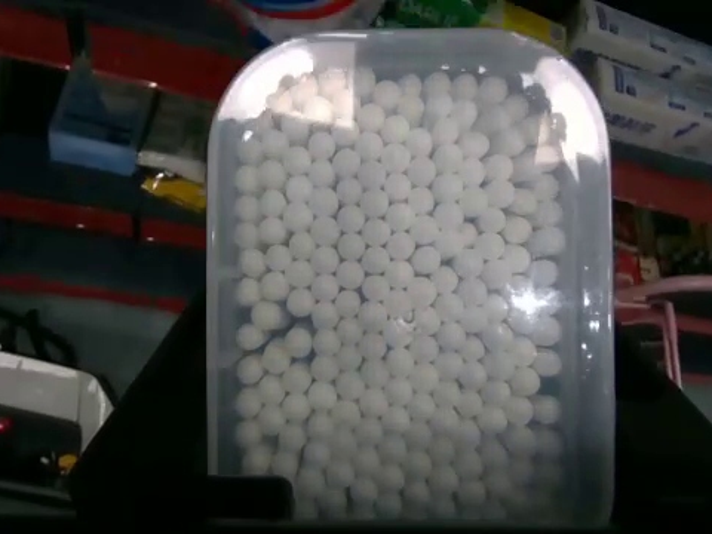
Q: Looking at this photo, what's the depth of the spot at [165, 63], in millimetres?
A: 363 mm
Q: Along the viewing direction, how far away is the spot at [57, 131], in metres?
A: 0.682 m
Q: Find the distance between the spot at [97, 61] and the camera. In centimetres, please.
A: 35.6 cm
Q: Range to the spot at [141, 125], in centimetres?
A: 72.1 cm
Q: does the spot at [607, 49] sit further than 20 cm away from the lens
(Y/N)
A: Y
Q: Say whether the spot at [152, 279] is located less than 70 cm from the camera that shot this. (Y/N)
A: N
